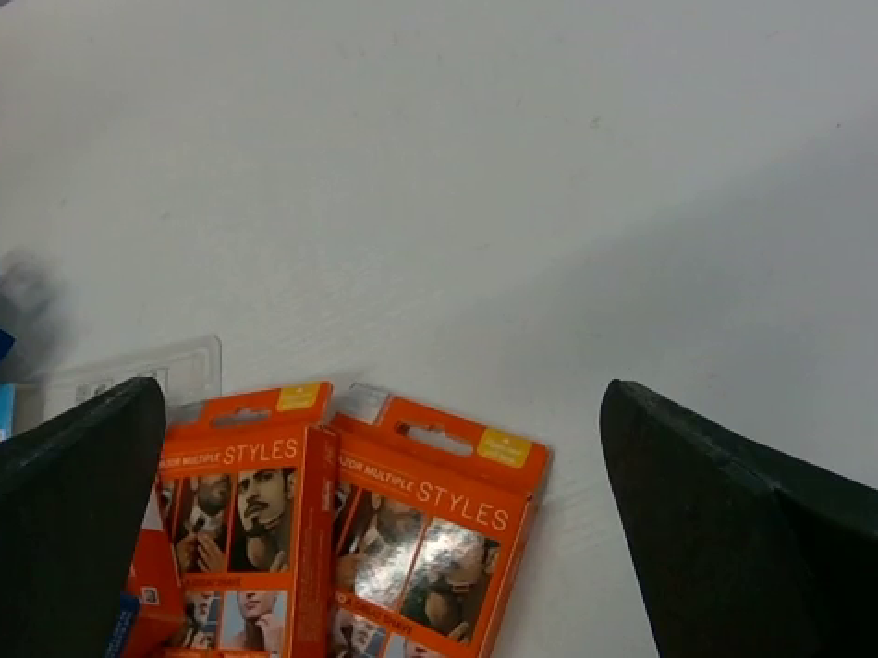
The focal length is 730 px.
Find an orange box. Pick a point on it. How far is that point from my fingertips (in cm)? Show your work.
Where the fingertips would meet: at (368, 385), depth ~ 14.9 cm
Orange box: at (433, 522), depth ~ 29.2 cm
Ahead = object depth - fingertip depth = 29.2 - 14.9 = 14.3 cm
Right of the fingertips ~ 2.3 cm
Down from the fingertips ~ 7.3 cm
Straight-line distance = sqrt(ahead**2 + right**2 + down**2) = sqrt(14.3**2 + 2.3**2 + 7.3**2) = 16.2 cm
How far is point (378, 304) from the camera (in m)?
0.363
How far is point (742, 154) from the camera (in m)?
0.325
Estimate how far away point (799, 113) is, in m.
0.323
